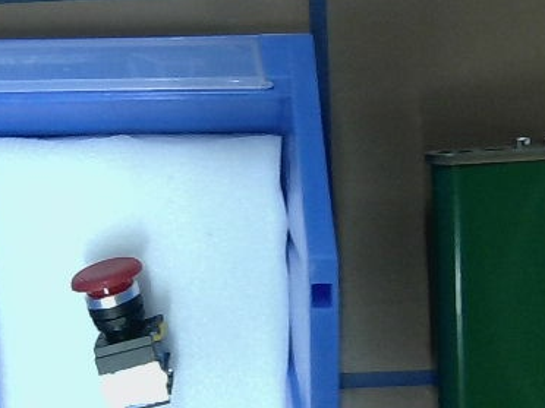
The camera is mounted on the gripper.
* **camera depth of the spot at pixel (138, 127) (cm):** 37
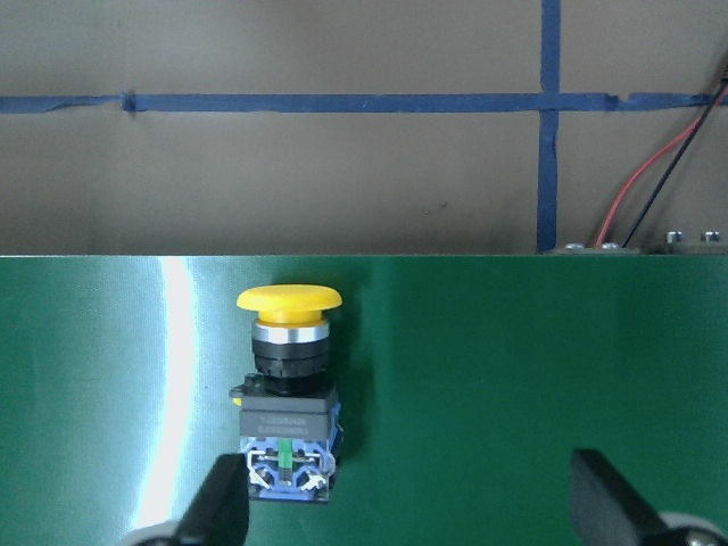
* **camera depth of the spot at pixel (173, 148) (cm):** 30
